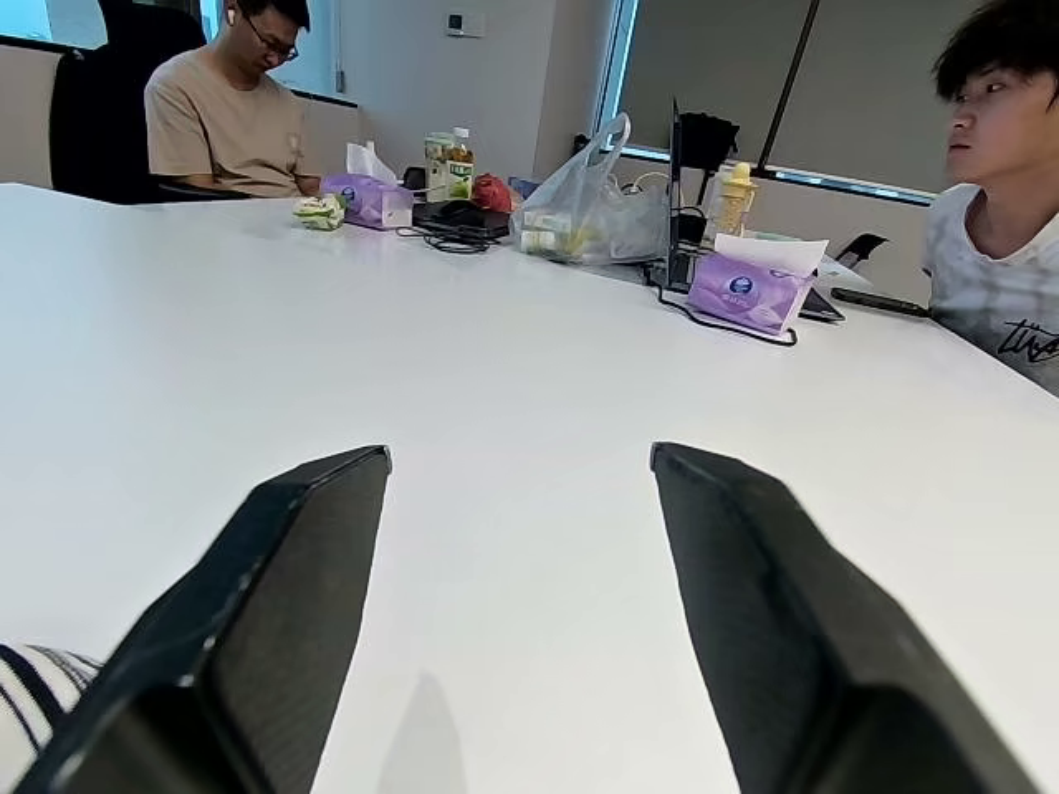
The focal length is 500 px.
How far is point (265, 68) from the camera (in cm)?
126.2
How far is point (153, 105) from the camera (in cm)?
115.0
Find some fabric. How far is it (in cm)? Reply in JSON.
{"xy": [222, 131], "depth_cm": 125.0}
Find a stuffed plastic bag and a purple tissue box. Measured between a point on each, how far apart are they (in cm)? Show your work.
Stuffed plastic bag: at (579, 219), depth ~ 78.3 cm
Purple tissue box: at (745, 293), depth ~ 60.2 cm
Gap across the image ~ 24.3 cm
Depth gap = 78.3 - 60.2 = 18.1 cm
Total distance = sqrt(gap across the image**2 + depth gap**2) = sqrt(24.3**2 + 18.1**2) = 30.3 cm
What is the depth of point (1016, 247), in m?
0.72
